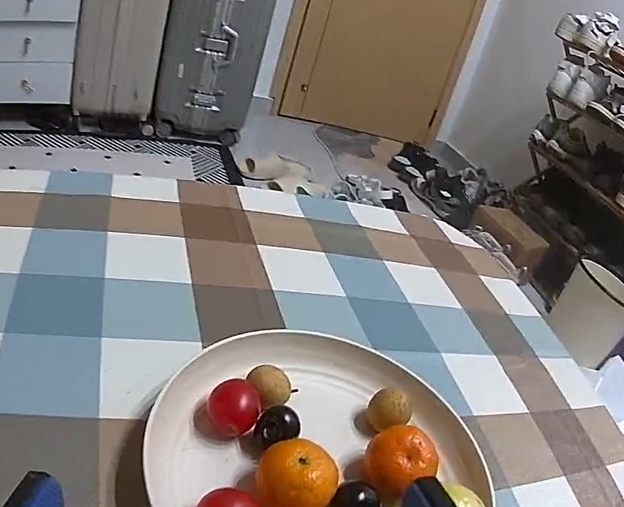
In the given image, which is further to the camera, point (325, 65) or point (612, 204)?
point (325, 65)

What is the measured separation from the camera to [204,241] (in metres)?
0.49

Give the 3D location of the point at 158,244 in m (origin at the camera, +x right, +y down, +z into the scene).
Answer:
(-0.145, -0.011, 0.461)

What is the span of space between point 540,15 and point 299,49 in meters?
1.40

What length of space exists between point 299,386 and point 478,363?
0.686 feet

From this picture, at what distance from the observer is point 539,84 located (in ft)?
8.01

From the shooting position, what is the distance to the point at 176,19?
1.66 metres

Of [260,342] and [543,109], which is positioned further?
[543,109]

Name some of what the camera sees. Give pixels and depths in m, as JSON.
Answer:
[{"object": "checked cloth", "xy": [83, 290], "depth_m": 0.374}]

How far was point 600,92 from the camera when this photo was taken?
1.66 m

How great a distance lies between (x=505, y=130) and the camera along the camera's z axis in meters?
2.70

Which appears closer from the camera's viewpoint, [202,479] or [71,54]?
[202,479]

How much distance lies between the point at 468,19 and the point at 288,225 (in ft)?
9.14

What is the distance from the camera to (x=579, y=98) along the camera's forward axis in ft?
5.53

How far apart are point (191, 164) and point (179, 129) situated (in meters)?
0.26

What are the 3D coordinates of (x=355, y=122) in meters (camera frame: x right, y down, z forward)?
(0.278, -0.798, 2.953)

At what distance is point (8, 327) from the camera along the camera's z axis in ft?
1.03

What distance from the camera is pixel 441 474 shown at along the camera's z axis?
1.021 feet
